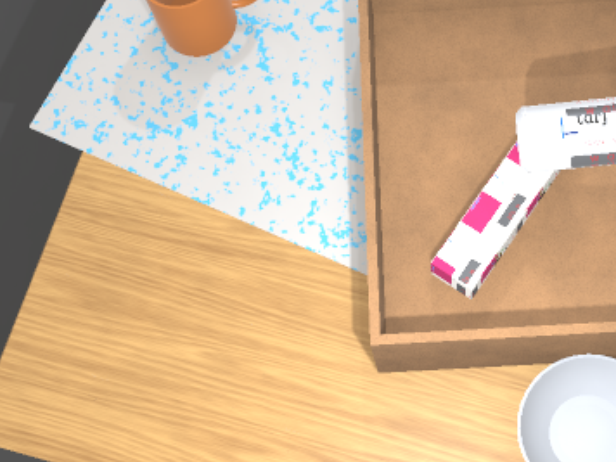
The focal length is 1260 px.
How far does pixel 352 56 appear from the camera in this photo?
4.399ft

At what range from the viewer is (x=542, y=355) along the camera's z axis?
117.9 centimetres

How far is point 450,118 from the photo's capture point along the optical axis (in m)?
1.30

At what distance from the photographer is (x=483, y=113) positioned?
1.30 metres

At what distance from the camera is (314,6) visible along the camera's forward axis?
136.5cm

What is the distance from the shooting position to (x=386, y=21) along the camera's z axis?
4.416 ft

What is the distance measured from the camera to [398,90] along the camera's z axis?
1319mm

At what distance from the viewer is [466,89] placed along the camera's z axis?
1.31m
